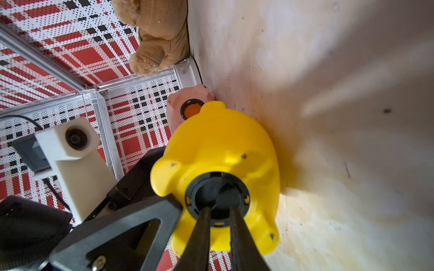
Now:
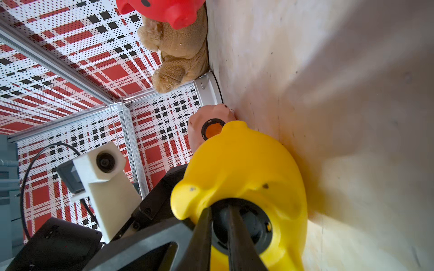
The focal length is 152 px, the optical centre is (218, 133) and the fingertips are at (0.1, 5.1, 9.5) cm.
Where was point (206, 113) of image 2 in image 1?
[185, 94]
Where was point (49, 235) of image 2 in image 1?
[9, 213]
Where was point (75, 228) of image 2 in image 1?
[41, 207]
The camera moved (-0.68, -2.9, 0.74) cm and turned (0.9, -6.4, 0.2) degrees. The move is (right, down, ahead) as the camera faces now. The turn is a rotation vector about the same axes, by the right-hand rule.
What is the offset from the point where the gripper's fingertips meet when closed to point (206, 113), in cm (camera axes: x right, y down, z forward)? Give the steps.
Match in image 1: (185, 94)
Lens distortion: small
With the camera's turn undone = (185, 94) rotated by (-0.9, 6.4, -0.2) degrees = (202, 97)
Shift in y = 97 − 113 = -16 px
Pixels from centre = 97 − 133 = -36 px
Depth = (focal length × move down − pixels from centre × move ahead) / shift = (152 × (-2.9) − (-36) × 0.74) / (-16) = (-440.8 − (-26.64)) / (-16) = -414.16 / (-16) = 25.9 cm
Right of the camera ≈ -2.0 cm
Down from the camera ≈ -3.1 cm
Offset = (right, down, depth) − fingertips = (-2.0, -3.1, 25.9) − (0.1, 5.1, 9.5) = (-2.1, -8.2, 16.4) cm
If I closed now, would that point be between the fingertips? no
